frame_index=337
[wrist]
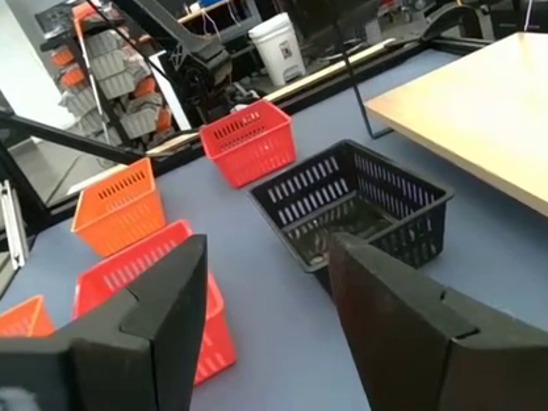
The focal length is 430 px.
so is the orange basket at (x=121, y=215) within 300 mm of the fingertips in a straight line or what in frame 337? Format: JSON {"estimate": false}
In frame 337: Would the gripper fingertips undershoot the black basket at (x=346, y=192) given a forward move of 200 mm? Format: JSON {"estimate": true}
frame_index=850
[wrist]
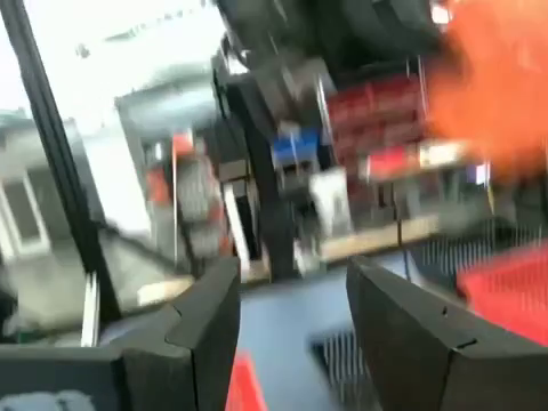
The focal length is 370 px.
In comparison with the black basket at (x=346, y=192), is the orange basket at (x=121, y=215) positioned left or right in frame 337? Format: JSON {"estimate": "left"}
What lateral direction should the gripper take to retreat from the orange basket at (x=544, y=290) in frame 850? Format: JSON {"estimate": "left"}
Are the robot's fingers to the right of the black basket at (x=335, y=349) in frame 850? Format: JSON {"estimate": false}
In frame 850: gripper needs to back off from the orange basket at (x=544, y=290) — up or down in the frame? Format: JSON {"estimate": "up"}
